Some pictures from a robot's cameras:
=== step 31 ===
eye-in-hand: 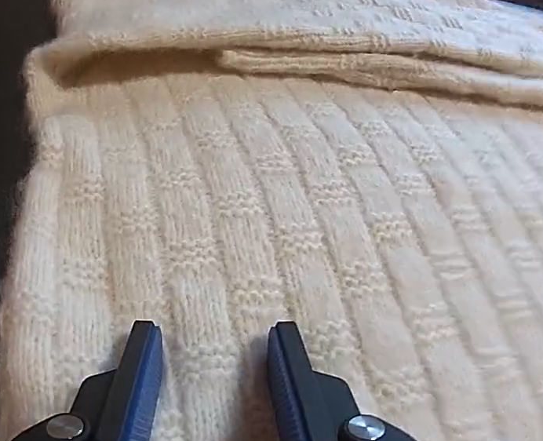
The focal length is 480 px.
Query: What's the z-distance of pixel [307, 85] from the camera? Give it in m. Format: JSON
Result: {"answer_m": 0.235}
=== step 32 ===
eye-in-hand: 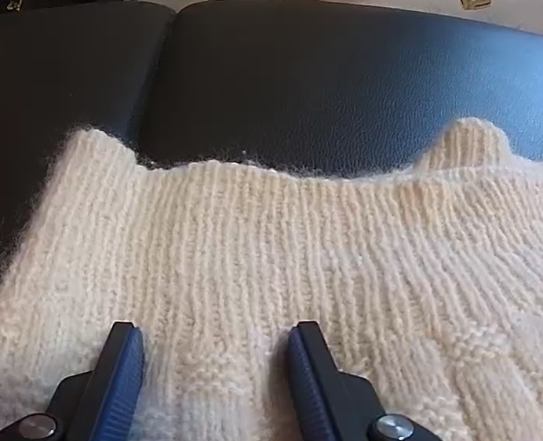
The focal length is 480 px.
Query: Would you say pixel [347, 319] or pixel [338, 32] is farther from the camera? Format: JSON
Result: {"answer": "pixel [338, 32]"}
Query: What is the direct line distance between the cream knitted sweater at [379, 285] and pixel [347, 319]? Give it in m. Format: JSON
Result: {"answer_m": 0.017}
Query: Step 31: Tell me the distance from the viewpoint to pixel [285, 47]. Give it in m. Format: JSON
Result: {"answer_m": 0.232}
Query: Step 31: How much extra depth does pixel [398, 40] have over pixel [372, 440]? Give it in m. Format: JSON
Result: {"answer_m": 0.164}
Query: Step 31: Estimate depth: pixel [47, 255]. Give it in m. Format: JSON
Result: {"answer_m": 0.136}
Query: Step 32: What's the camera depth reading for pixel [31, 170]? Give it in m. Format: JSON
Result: {"answer_m": 0.207}
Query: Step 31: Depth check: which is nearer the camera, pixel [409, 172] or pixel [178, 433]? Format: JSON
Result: {"answer": "pixel [178, 433]"}
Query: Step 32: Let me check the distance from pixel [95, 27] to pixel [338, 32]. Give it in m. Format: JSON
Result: {"answer_m": 0.183}
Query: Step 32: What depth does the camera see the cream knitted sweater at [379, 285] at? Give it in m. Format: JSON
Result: {"answer_m": 0.146}
